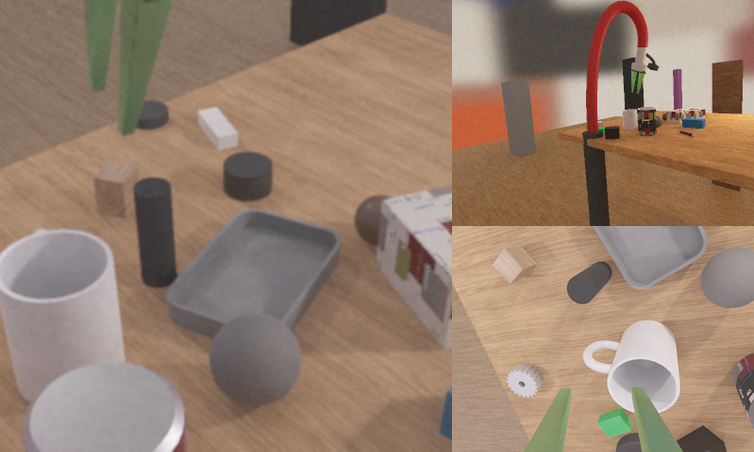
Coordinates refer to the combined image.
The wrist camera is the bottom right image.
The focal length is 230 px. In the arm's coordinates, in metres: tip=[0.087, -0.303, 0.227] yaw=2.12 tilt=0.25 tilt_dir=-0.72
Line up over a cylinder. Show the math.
Cylinder: pixel (589, 282)
Where the gripper would land: (632, 304)
Error right in the picture ≈ -0.033 m
Error up in the picture ≈ 0.045 m
Picture right, in the arm's axes = (cos(yaw), sin(yaw)) = (cos(2.12), sin(2.12)) = (-0.522, 0.853)
Picture up, in the arm's axes = (-sin(yaw), cos(yaw)) = (-0.853, -0.522)
Move = error right · picture right + error up · picture up = -0.033 · (-0.522, 0.853) + 0.045 · (-0.853, -0.522) = (-0.021, -0.052) m
Goal = tip + move = (0.087, -0.303) + (-0.021, -0.052) = (0.066, -0.355) m
Length of the move = √((-0.021)² + (-0.052)²) = 0.056 m
Lined up before moving (within 0.02 m)? 0.056 ≥ 0.02, so no
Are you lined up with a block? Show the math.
Block: pixel (514, 264)
Where the gripper would land: (632, 304)
Error right in the picture ≈ -0.132 m
Error up in the picture ≈ 0.050 m
Picture right, in the arm's axes = (cos(yaw), sin(yaw)) = (cos(2.12), sin(2.12)) = (-0.522, 0.853)
Picture up, in the arm's axes = (-sin(yaw), cos(yaw)) = (-0.853, -0.522)
Move = error right · picture right + error up · picture up = -0.132 · (-0.522, 0.853) + 0.050 · (-0.853, -0.522) = (0.026, -0.139) m
Goal = tip + move = (0.087, -0.303) + (0.026, -0.139) = (0.113, -0.442) m
Length of the move = √(0.026² + (-0.139)²) = 0.141 m
Lined up (within 0.02 m)? 0.141 ≥ 0.02, so no
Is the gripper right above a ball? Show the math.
Ball: pixel (729, 278)
Where the gripper would land: (632, 304)
Error right in the picture ≈ 0.087 m
Error up in the picture ≈ 0.048 m
Picture right, in the arm's axes = (cos(yaw), sin(yaw)) = (cos(2.12), sin(2.12)) = (-0.522, 0.853)
Picture up, in the arm's axes = (-sin(yaw), cos(yaw)) = (-0.853, -0.522)
Move = error right · picture right + error up · picture up = 0.087 · (-0.522, 0.853) + 0.048 · (-0.853, -0.522) = (-0.086, 0.049) m
Goal = tip + move = (0.087, -0.303) + (-0.086, 0.049) = (0.001, -0.254) m
Length of the move = √((-0.086)² + 0.049²) = 0.099 m
Lined up (within 0.02 m)? 0.099 ≥ 0.02, so no
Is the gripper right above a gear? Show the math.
Gear: pixel (525, 380)
Where the gripper would land: (632, 304)
Error right in the picture ≈ -0.155 m
Error up in the picture ≈ -0.123 m
Picture right, in the arm's axes = (cos(yaw), sin(yaw)) = (cos(2.12), sin(2.12)) = (-0.522, 0.853)
Picture up, in the arm's axes = (-sin(yaw), cos(yaw)) = (-0.853, -0.522)
Move = error right · picture right + error up · picture up = -0.155 · (-0.522, 0.853) + (-0.123) · (-0.853, -0.522) = (0.186, -0.068) m
Goal = tip + move = (0.087, -0.303) + (0.186, -0.068) = (0.273, -0.371) m
Length of the move = √(0.186² + (-0.068)²) = 0.198 m
Lined up (within 0.02 m)? 0.198 ≥ 0.02, so no
